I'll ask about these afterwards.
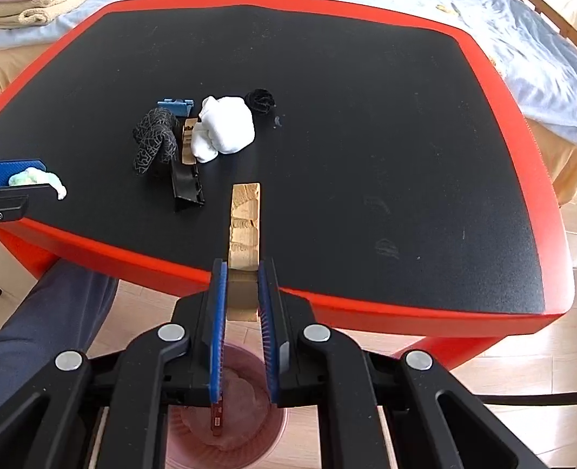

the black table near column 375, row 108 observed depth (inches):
12
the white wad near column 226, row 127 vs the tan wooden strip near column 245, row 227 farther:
white wad
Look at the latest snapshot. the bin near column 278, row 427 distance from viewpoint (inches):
15
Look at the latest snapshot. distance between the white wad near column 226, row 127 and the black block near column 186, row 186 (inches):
2
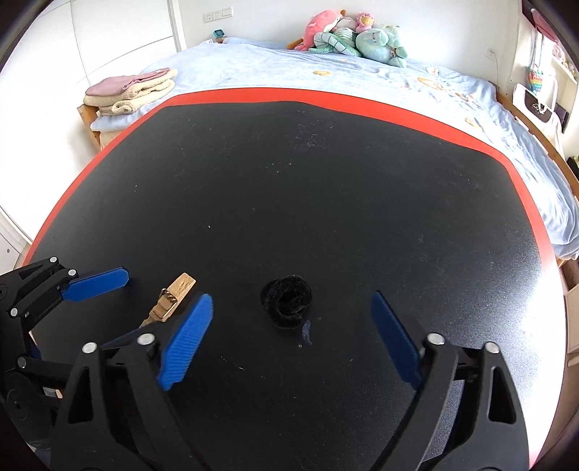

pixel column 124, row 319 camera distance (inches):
5
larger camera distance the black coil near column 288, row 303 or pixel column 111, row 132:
pixel column 111, row 132
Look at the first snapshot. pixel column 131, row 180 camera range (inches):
10
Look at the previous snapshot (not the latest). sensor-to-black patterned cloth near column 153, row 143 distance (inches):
9
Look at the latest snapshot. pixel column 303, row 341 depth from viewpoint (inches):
5
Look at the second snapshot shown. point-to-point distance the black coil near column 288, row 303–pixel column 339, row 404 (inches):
3
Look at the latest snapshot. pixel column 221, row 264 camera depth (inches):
6
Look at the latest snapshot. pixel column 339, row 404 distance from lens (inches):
4
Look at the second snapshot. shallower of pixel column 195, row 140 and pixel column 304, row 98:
pixel column 195, row 140
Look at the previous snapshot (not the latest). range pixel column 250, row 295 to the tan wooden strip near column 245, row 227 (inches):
1
